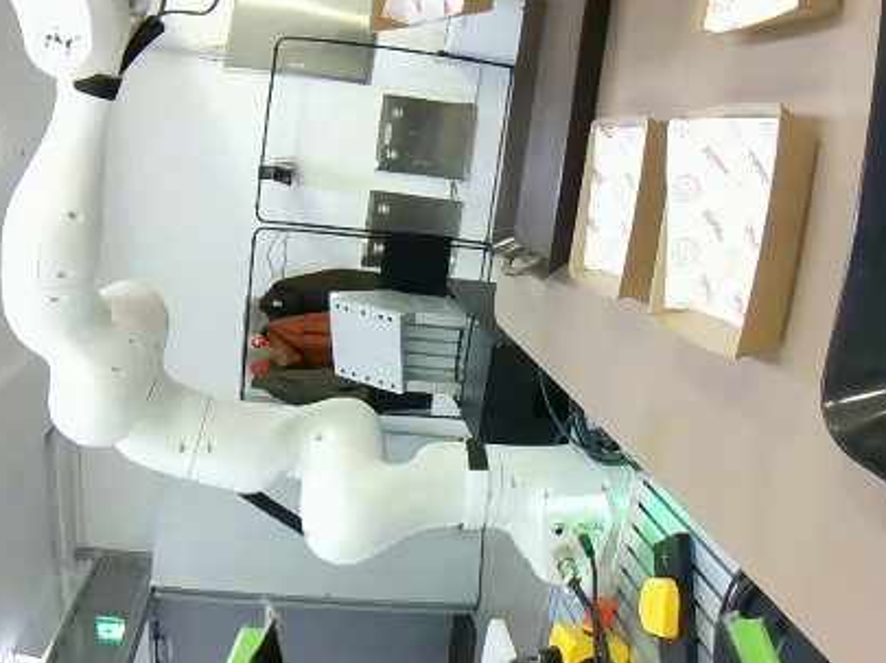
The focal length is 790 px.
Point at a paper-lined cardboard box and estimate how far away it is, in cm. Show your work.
Pixel: (622, 182)
Endpoints: (607, 294), (635, 116)
Span in the image = √((635 - 607)² + (294 - 116)²) = 180 px
Physical span ≈ 14.9 cm
Distance = focal length × physical span / span in the image = 790 × 14.9 / 180 = 65.4 cm
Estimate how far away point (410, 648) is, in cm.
485.9
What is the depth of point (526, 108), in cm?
100.3
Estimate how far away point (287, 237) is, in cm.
411.4
